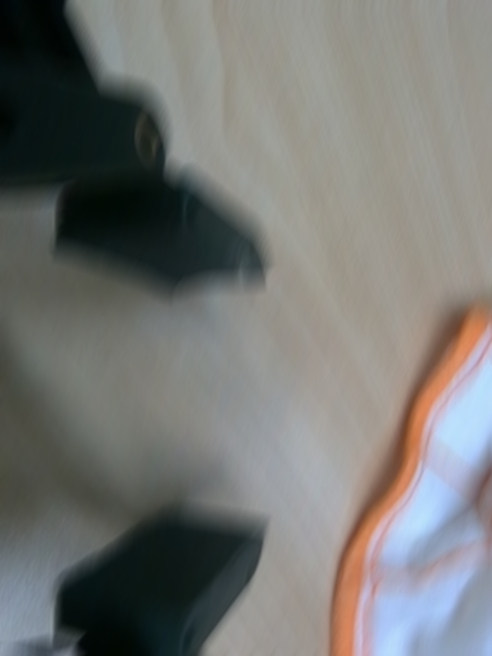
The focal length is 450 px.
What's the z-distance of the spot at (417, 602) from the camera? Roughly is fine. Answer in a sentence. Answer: Measured from the camera, the spot at (417, 602) is 133 millimeters away.
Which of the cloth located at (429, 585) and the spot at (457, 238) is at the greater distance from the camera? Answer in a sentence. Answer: Given the cloth located at (429, 585) and the spot at (457, 238), the farther one from the lens is the spot at (457, 238).
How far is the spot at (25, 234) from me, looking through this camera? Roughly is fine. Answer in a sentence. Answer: The spot at (25, 234) sits 94 millimeters from the camera.
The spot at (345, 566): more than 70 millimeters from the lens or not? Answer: Yes
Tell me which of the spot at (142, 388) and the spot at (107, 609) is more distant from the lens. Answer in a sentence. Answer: Out of the spot at (142, 388) and the spot at (107, 609), the one further from the camera is the spot at (142, 388).
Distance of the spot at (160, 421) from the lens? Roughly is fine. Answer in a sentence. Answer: From the viewpoint of this photo, the spot at (160, 421) is 105 millimeters away.
